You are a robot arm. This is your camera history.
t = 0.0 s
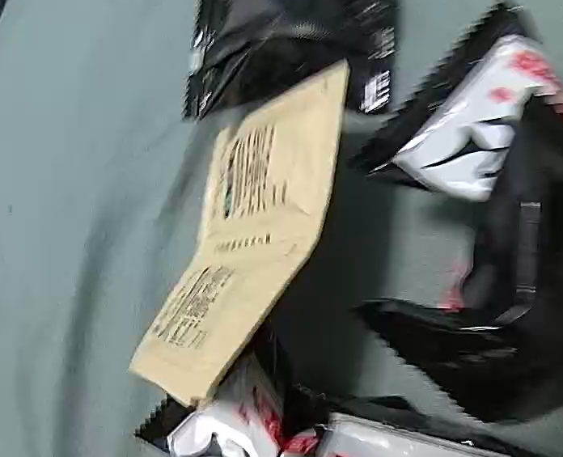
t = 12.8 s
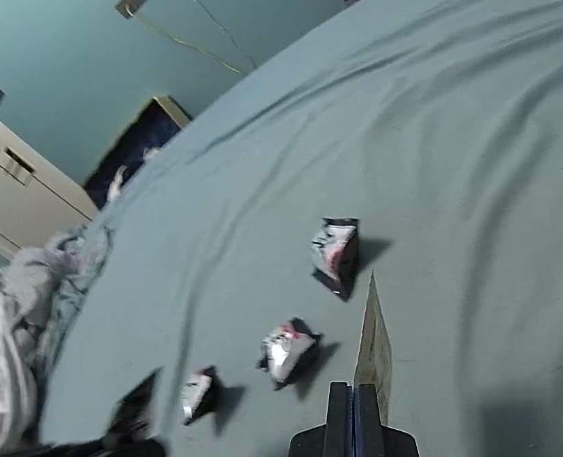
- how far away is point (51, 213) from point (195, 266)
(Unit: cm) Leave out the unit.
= 216.2
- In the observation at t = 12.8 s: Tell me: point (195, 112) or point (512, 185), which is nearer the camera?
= point (512, 185)
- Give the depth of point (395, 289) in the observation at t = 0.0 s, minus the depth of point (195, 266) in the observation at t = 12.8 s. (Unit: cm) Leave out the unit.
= -43.4
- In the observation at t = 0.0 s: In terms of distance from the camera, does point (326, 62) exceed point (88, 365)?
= No.
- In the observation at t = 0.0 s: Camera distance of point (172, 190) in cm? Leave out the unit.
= 16.8
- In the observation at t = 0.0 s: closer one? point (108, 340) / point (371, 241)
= point (371, 241)
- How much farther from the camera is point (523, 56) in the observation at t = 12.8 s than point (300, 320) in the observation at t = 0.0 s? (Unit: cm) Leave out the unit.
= 23.8
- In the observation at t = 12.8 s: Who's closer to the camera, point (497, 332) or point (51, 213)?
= point (497, 332)
